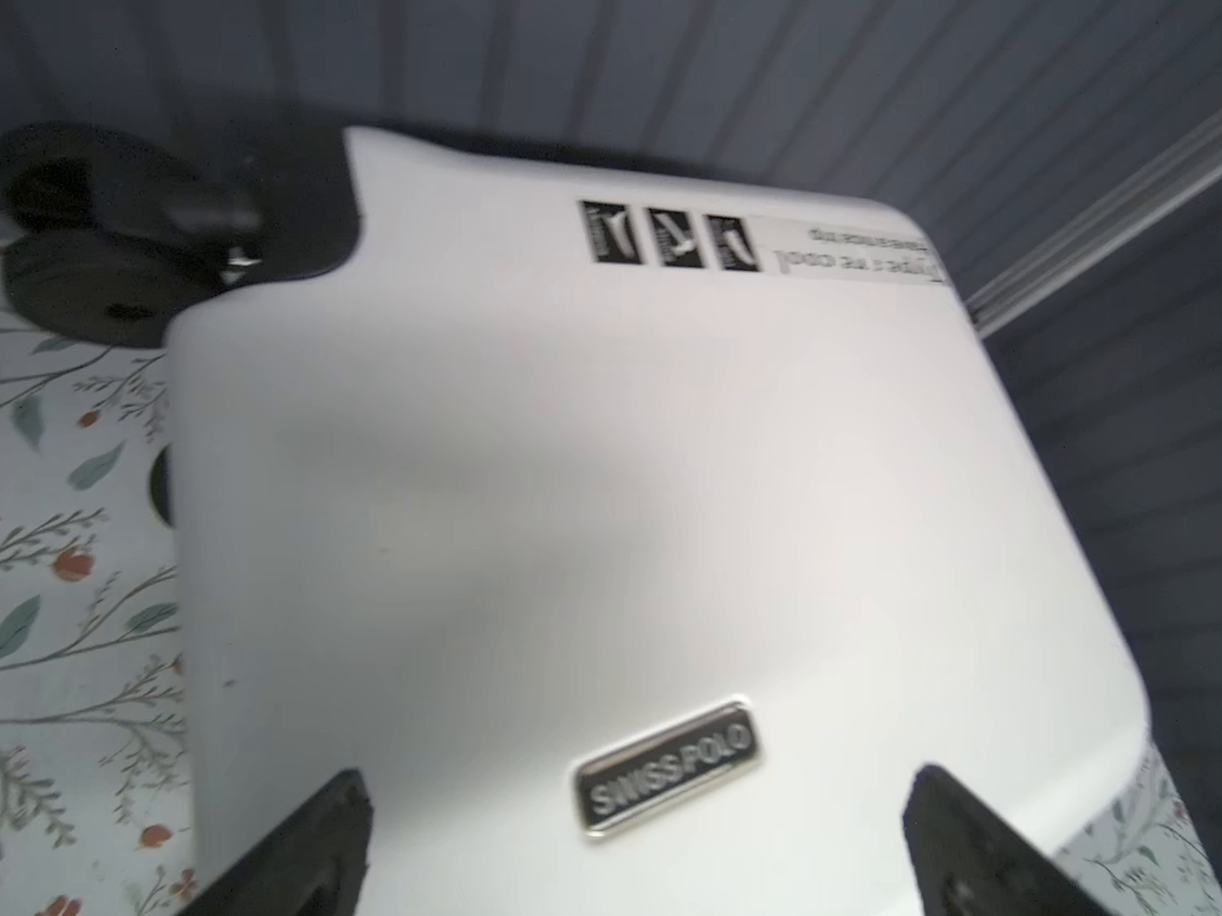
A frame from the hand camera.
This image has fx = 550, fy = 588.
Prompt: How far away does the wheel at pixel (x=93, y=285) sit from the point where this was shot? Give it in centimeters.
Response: roughly 16.5cm

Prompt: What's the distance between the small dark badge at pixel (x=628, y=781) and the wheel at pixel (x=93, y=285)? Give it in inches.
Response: roughly 8.2in

